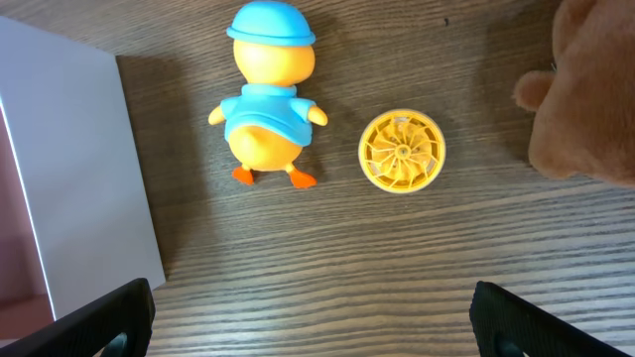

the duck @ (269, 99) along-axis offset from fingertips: 12.8 centimetres
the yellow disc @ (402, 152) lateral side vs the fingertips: right
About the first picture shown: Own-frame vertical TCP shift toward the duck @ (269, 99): up
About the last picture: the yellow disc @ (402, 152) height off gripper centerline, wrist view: 0.4 centimetres up
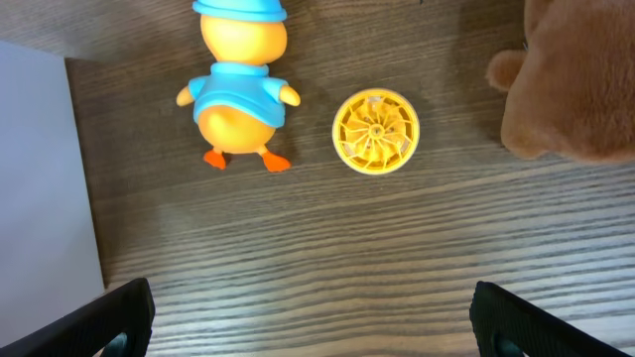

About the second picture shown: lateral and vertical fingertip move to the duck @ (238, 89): 4.4 centimetres to the left; 4.0 centimetres up
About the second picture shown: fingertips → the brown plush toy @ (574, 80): 14.9 centimetres
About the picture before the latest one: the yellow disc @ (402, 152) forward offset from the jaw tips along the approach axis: 11.2 centimetres
